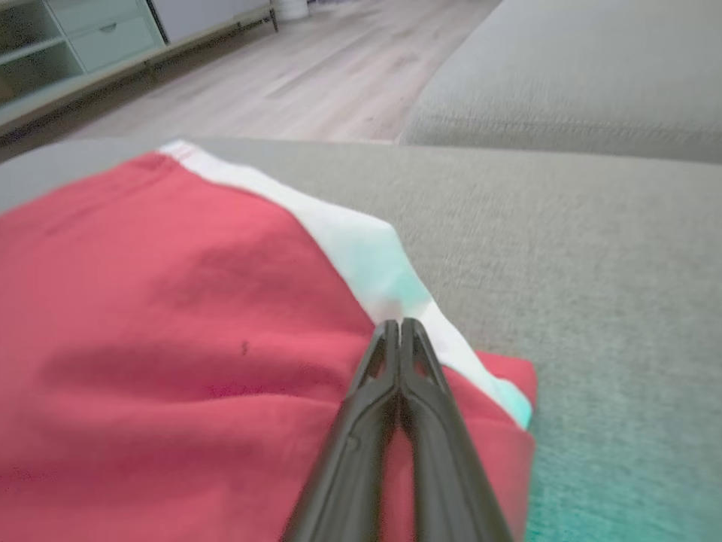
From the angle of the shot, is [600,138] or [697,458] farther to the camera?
[600,138]

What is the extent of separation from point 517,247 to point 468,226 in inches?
1.05

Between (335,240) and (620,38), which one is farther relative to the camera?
(620,38)

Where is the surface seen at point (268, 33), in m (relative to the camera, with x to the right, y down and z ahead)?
(-0.625, -1.623, 2.706)

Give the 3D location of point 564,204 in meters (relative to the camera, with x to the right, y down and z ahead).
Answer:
(0.100, -0.033, 0.177)

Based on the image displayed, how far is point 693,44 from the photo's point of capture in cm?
36.5

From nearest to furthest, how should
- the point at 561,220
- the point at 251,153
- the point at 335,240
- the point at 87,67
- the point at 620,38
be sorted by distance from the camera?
the point at 335,240 < the point at 561,220 < the point at 251,153 < the point at 620,38 < the point at 87,67

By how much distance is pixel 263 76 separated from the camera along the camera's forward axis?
1902mm

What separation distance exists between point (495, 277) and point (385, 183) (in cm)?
10.3

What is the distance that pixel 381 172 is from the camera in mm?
236

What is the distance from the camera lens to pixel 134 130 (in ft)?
5.27

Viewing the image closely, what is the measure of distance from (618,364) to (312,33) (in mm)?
2855

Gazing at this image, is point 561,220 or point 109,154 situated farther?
point 109,154

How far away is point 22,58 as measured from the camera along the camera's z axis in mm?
1658

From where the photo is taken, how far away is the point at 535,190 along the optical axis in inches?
7.58

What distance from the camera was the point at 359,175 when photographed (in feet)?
0.78

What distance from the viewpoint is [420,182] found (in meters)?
0.22

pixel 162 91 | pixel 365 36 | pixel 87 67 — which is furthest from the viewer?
pixel 365 36

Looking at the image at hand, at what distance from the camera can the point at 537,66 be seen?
1.302 feet

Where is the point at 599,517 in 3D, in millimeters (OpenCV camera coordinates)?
(57, 59, 78)

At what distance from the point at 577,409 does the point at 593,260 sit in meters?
0.07

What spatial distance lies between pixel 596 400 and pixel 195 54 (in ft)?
9.94

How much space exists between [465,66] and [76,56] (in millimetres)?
1919
